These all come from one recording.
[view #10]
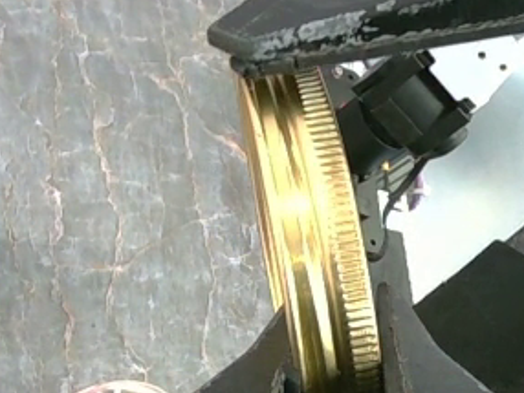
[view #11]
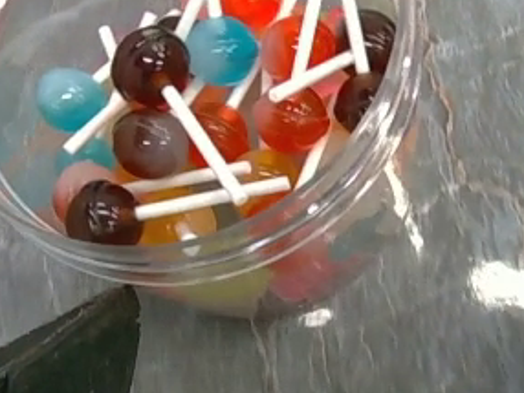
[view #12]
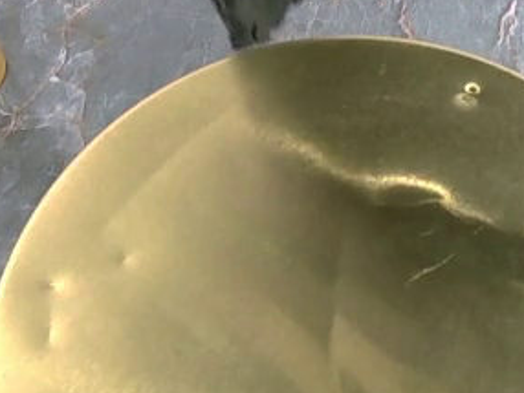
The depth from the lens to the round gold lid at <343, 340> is 3.0 inches.
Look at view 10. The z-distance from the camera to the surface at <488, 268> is 7.0 inches.
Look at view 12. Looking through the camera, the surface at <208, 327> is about 3.1 inches away.
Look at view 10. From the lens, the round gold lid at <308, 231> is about 4.0 inches away.
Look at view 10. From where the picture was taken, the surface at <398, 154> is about 23.8 inches away.
